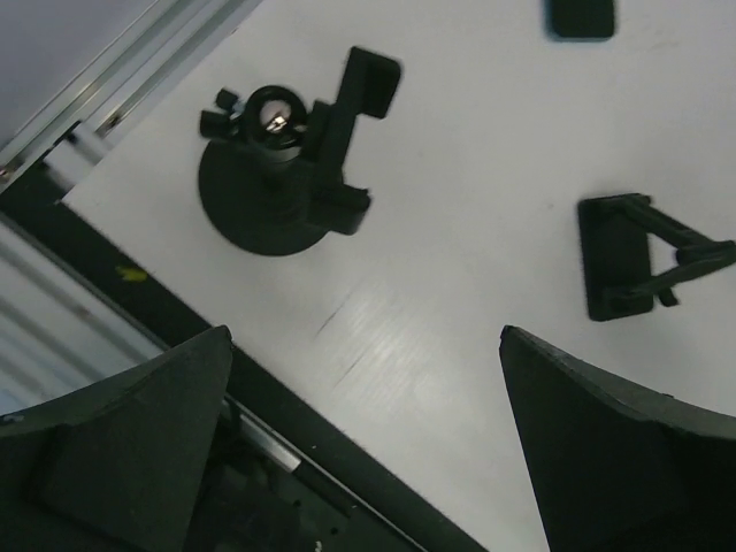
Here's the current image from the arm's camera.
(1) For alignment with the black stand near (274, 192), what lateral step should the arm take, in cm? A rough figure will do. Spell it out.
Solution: Left seven centimetres
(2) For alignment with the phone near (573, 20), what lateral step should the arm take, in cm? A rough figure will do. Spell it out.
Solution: Right eighteen centimetres
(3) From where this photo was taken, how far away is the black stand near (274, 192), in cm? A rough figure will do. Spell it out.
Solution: Thirty-four centimetres
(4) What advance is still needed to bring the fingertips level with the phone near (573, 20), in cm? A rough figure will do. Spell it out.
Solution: Thirty-four centimetres
